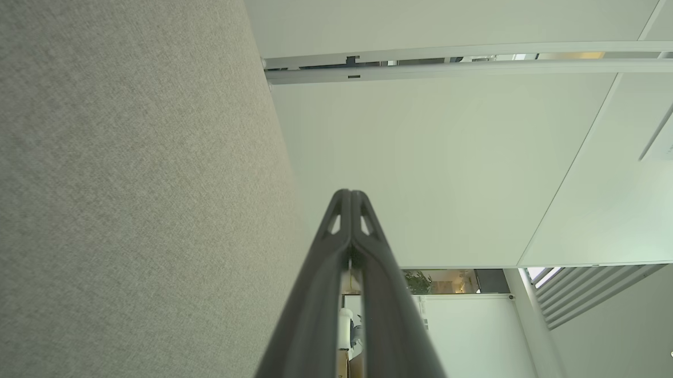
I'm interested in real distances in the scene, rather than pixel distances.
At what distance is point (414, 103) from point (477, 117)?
0.654 ft

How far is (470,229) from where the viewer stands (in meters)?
1.156

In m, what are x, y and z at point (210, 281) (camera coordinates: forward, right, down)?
(0.257, -0.116, 0.086)

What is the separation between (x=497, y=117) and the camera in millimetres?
820

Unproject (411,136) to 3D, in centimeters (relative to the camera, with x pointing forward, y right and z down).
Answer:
(89.7, 24.6, -17.2)

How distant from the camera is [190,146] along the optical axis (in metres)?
0.224

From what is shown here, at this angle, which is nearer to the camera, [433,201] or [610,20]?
[610,20]

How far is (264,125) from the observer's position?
0.377 m

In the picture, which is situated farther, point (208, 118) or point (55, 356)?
point (208, 118)

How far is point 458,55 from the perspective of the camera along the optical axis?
2.334 ft

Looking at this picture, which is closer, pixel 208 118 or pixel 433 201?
pixel 208 118

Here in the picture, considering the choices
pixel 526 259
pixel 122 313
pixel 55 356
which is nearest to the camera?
pixel 55 356

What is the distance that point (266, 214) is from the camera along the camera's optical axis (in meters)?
0.382

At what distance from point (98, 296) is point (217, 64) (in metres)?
0.209

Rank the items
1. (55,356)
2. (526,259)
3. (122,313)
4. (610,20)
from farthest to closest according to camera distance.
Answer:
(526,259) → (610,20) → (122,313) → (55,356)

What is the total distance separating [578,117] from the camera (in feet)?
2.587

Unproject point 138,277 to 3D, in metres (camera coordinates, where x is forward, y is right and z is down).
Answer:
(0.181, -0.129, 0.058)

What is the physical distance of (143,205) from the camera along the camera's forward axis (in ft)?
0.594

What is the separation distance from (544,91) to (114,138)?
0.955 metres

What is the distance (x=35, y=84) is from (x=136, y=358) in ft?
0.569

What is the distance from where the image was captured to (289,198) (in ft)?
1.597

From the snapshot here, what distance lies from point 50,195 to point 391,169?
933 mm

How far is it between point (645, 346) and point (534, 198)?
1498 millimetres
